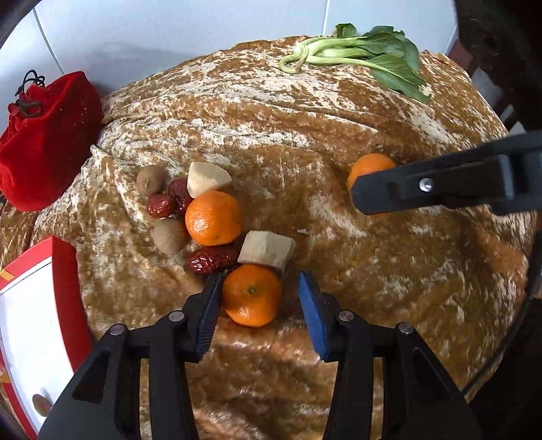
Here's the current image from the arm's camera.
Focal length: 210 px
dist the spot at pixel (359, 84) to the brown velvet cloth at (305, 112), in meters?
0.116
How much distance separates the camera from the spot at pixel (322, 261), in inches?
4.9
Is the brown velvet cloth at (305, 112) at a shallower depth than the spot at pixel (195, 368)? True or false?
False
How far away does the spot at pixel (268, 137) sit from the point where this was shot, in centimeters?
15.3
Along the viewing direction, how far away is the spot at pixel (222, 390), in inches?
3.5
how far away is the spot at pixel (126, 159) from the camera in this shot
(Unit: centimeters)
14.6
